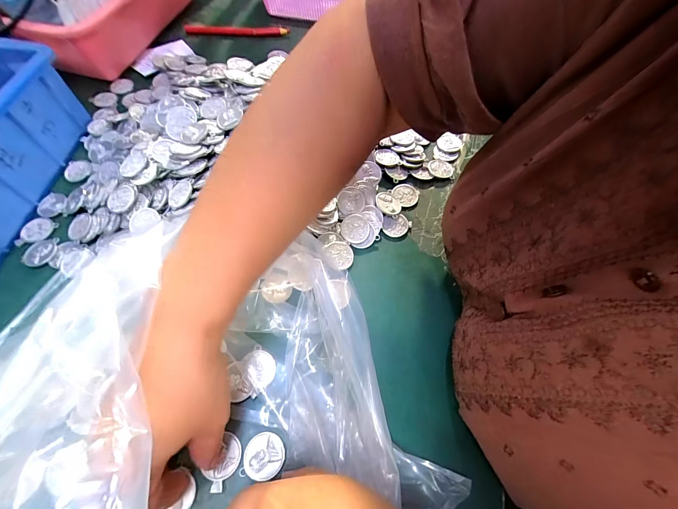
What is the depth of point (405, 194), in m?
0.329
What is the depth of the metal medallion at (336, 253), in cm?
29.1
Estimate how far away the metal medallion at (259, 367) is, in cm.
24.2
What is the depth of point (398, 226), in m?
0.308
